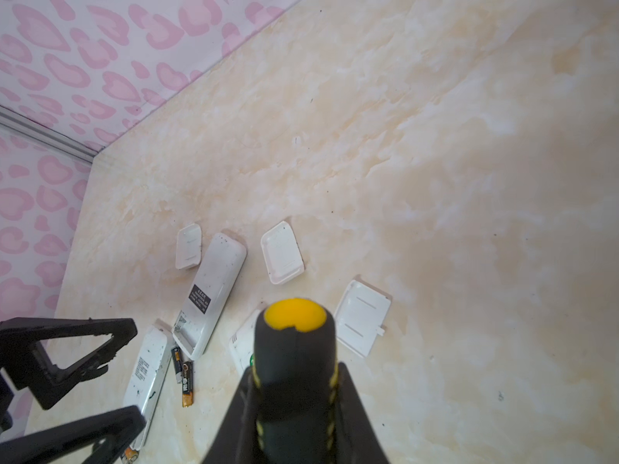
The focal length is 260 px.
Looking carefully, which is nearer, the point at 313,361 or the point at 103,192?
the point at 313,361

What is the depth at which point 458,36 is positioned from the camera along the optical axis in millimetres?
238

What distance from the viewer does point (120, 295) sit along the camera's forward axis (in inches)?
16.43

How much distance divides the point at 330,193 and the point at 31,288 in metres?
0.768

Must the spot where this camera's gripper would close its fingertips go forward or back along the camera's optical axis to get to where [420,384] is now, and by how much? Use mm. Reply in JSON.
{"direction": "forward", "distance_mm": 93}

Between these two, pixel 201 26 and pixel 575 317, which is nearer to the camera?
pixel 575 317

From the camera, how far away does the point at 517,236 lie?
0.597 feet

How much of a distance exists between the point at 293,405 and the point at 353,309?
0.521ft

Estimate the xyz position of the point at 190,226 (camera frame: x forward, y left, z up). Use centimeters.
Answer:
(35.1, 16.7, 0.7)

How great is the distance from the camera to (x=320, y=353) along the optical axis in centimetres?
7.0

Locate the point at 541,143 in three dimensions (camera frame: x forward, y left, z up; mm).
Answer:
(189, -157, 56)

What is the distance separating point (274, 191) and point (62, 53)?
51.9 cm

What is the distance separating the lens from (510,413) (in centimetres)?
16.2

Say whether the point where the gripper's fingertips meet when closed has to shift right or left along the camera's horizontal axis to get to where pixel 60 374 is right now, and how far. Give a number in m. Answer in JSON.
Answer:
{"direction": "left", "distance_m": 0.185}

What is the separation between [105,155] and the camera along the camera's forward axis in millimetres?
619

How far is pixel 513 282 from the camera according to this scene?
0.177m

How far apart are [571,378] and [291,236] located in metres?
0.214

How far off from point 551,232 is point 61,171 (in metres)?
0.964

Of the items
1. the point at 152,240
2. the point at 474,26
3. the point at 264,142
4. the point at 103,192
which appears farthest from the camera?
the point at 103,192

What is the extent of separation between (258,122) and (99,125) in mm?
547

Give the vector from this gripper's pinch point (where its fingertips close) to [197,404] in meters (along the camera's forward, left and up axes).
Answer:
(0.184, 0.116, -0.128)

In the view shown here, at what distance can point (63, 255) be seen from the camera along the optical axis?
0.632 metres

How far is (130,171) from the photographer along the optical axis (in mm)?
522

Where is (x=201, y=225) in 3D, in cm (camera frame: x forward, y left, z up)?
(35.5, 15.3, 0.8)

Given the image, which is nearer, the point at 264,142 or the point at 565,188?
the point at 565,188

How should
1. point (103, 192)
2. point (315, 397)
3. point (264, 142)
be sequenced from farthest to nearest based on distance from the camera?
point (103, 192) > point (264, 142) > point (315, 397)

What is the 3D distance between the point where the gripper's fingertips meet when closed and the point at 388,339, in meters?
0.131
